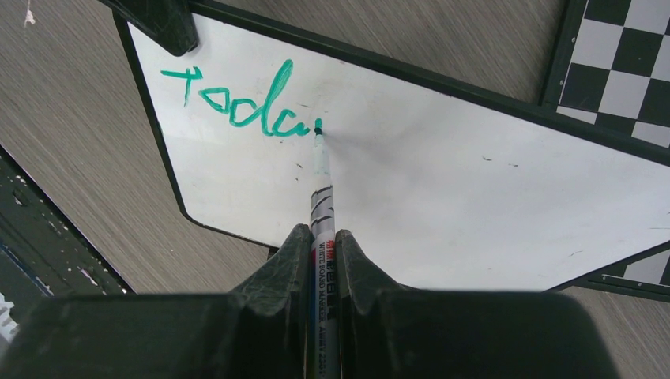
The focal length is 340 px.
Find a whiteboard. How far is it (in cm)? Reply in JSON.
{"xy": [487, 203], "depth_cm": 17.9}
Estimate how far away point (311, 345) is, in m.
0.10
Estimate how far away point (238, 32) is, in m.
0.14
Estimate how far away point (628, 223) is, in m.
0.16
